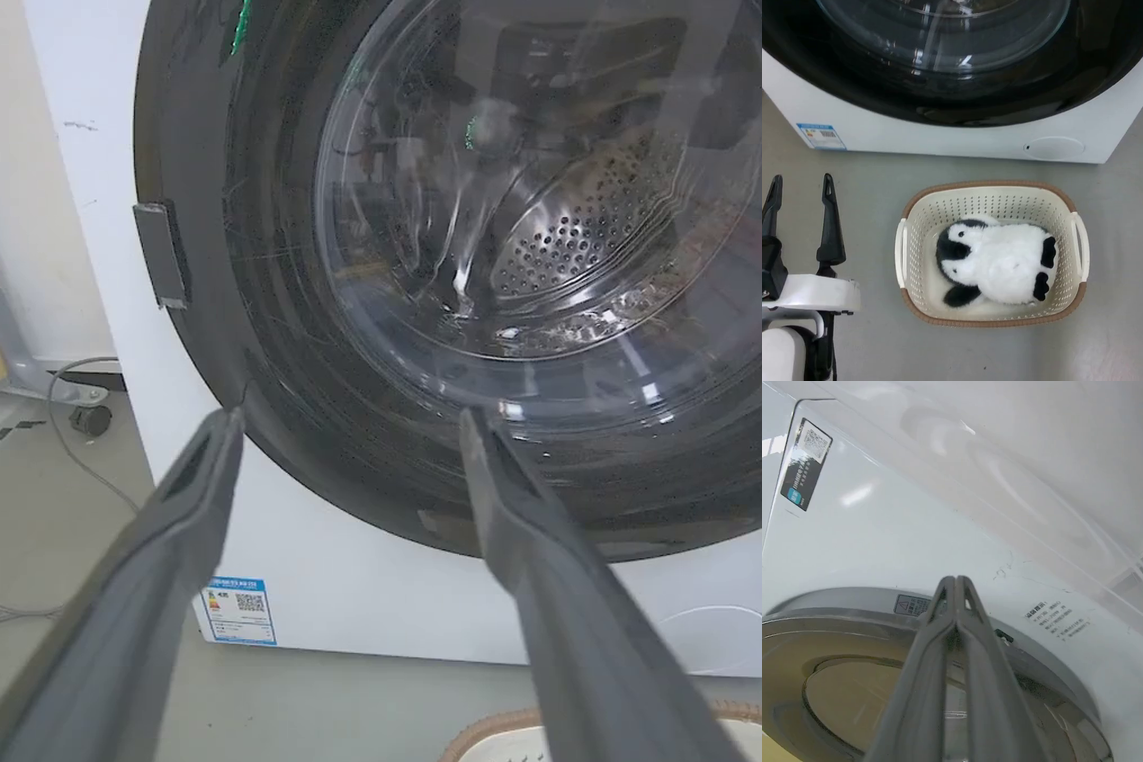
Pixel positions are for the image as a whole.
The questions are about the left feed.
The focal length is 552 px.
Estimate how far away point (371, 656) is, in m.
0.593
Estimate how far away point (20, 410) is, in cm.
106.1
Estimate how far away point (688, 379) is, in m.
0.372
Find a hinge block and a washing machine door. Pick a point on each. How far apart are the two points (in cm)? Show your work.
Hinge block: at (163, 253), depth ≈ 31.3 cm
Washing machine door: at (593, 224), depth ≈ 36.5 cm
Gap in the image plane ≈ 27.0 cm
Depth gap = 36.5 − 31.3 = 5.2 cm
Distance = √(gap in the image plane² + depth gap²) = √(27.0² + 5.2²) = 27.5 cm
